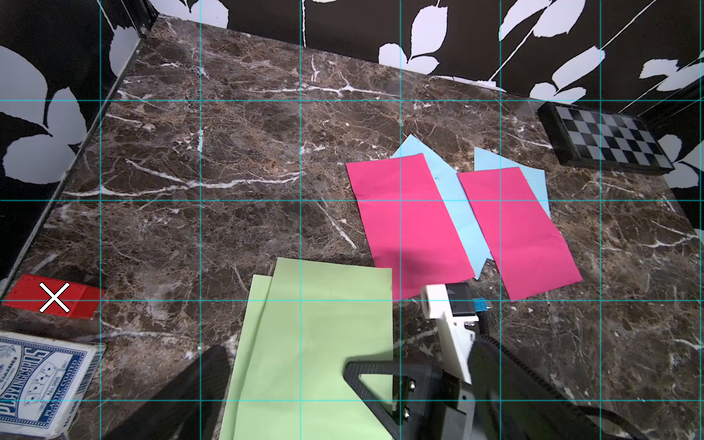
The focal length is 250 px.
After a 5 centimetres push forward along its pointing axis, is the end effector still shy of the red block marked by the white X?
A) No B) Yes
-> B) Yes
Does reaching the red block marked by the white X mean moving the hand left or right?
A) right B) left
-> B) left
